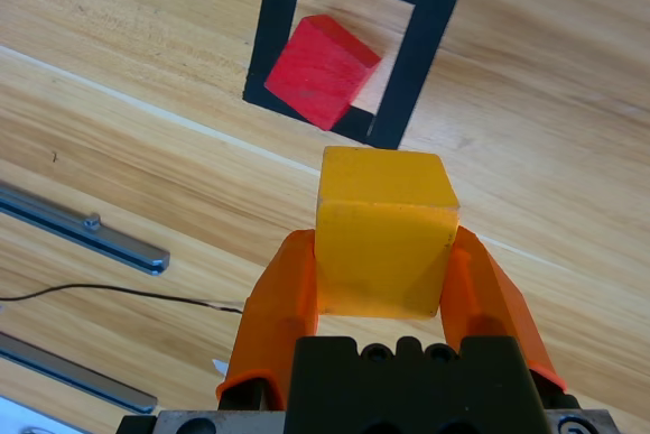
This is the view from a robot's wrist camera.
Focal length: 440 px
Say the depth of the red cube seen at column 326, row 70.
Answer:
213 millimetres
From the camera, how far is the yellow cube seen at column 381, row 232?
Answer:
122 millimetres
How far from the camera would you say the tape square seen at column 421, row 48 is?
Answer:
237 millimetres
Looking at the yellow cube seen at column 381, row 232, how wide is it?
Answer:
39 millimetres
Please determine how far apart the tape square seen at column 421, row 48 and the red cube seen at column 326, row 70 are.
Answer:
59 millimetres
